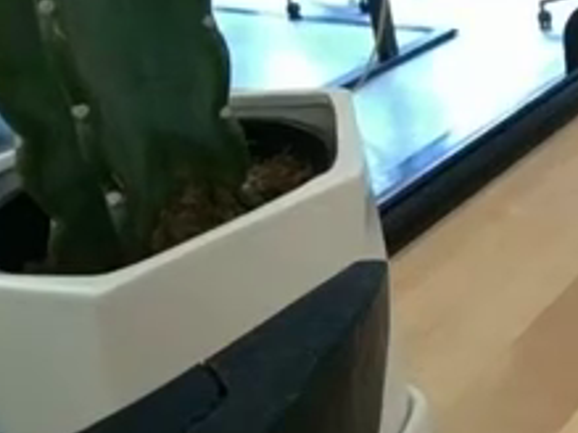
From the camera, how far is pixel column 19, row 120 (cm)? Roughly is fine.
26 centimeters.
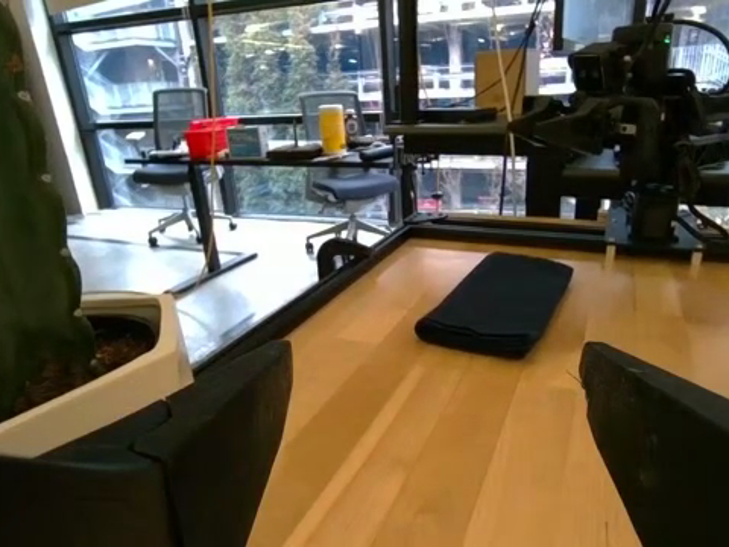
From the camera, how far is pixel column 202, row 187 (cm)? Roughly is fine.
293 centimeters.
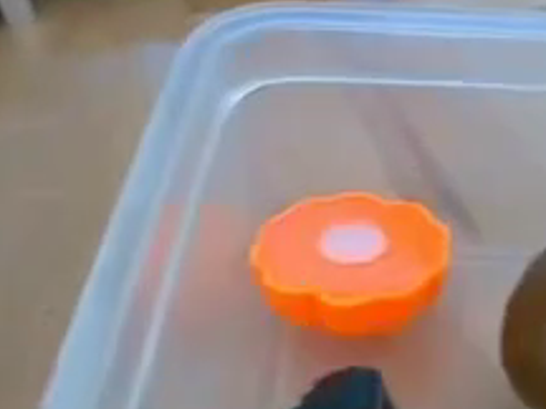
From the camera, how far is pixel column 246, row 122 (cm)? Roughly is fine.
21 centimeters.
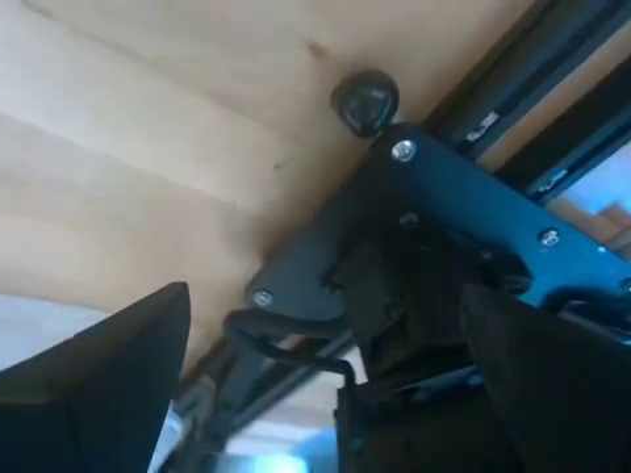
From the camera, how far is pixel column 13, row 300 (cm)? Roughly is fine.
22 centimeters.
